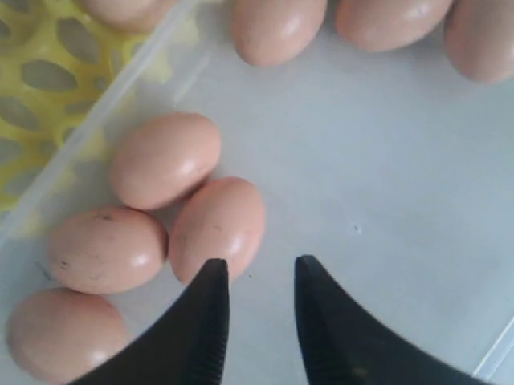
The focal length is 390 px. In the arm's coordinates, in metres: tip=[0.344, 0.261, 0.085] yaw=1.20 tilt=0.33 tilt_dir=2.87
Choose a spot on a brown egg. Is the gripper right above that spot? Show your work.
Brown egg: at (217, 229)
Going straight down, the gripper lands at: (261, 244)
Error right in the picture ≈ -0.020 m
Error up in the picture ≈ 0.008 m
Picture right, in the arm's axes = (cos(yaw), sin(yaw)) = (cos(1.20), sin(1.20)) = (0.362, 0.932)
Picture up, in the arm's axes = (-sin(yaw), cos(yaw)) = (-0.932, 0.362)
Move = error right × picture right + error up × picture up = -0.020 × (0.362, 0.932) + 0.008 × (-0.932, 0.362) = (-0.015, -0.016) m
Target = tip + move = (0.344, 0.261) + (-0.015, -0.016) = (0.329, 0.245) m
Length of the move = √((-0.015)² + (-0.016)²) = 0.022 m
Lined up (within 0.02 m)? 0.022 ≥ 0.02, so no
